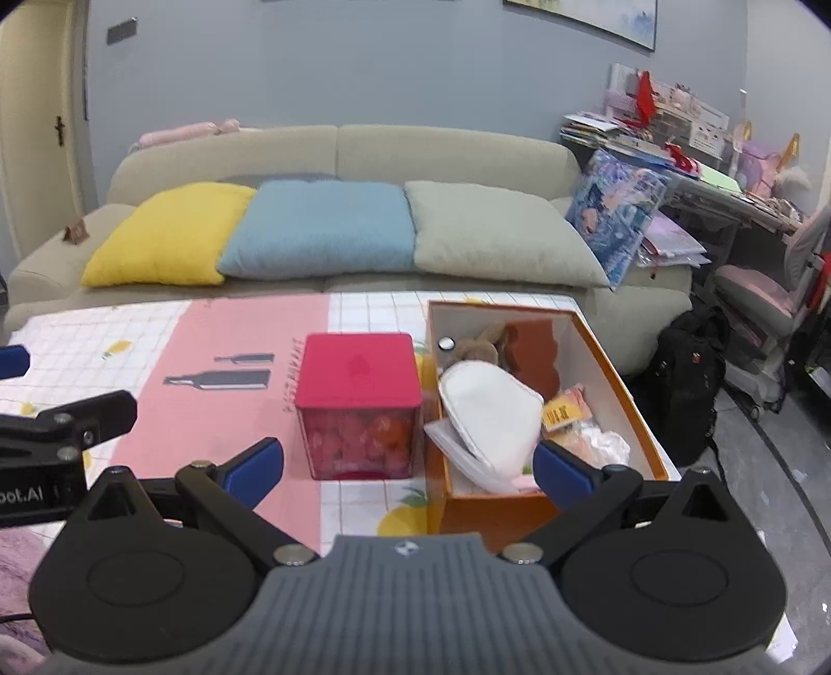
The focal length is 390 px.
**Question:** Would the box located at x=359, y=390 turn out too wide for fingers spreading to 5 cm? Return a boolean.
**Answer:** true

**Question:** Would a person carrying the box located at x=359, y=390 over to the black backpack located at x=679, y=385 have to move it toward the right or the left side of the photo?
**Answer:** right

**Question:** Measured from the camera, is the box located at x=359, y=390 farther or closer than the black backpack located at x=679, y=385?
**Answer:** closer

